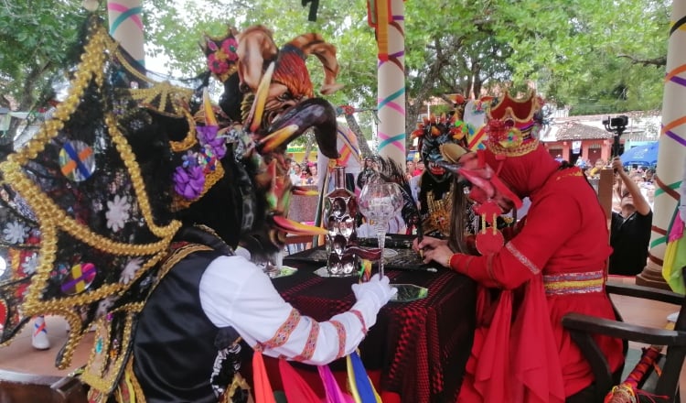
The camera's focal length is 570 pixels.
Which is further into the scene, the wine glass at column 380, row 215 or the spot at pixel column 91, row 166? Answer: the wine glass at column 380, row 215
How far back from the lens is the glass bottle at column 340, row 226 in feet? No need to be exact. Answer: 6 feet
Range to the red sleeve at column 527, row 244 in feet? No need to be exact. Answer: 6 feet
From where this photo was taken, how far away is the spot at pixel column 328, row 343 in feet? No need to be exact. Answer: 4 feet
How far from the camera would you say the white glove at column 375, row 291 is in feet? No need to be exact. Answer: 5 feet
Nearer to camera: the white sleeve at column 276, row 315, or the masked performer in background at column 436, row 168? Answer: the white sleeve
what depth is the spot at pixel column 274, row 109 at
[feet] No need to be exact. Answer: 5 feet
